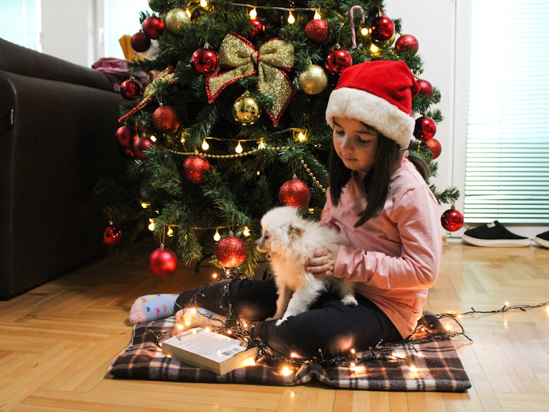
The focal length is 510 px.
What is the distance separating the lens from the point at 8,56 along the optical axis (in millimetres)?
1903

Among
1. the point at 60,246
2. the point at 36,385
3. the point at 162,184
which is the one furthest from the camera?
the point at 60,246

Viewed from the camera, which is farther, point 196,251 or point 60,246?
point 60,246

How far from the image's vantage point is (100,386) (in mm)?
1256

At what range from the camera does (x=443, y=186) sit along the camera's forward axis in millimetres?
2932

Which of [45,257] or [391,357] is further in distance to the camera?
[45,257]

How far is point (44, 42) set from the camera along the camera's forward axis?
3.90 m

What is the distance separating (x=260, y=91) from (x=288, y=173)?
32 centimetres

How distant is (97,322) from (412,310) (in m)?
1.01

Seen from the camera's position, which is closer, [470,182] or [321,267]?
[321,267]

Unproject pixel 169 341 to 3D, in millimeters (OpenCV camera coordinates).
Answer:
(-285, 368, 1397)

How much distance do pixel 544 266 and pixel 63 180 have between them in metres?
2.21

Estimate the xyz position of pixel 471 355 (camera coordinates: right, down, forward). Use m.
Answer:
(0.55, 0.42, 1.43)

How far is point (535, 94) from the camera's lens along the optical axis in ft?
9.71

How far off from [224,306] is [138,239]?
54.6 inches

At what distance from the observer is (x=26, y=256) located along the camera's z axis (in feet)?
6.32

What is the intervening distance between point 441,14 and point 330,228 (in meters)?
1.85

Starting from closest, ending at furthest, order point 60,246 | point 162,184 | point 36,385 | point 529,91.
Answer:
point 36,385 → point 162,184 → point 60,246 → point 529,91

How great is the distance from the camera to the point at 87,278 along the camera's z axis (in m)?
2.21

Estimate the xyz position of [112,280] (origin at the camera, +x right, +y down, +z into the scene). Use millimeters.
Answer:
(-691, 316, 2192)

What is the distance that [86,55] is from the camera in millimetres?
3834

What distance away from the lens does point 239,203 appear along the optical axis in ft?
6.21

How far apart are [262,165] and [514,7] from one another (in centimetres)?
202
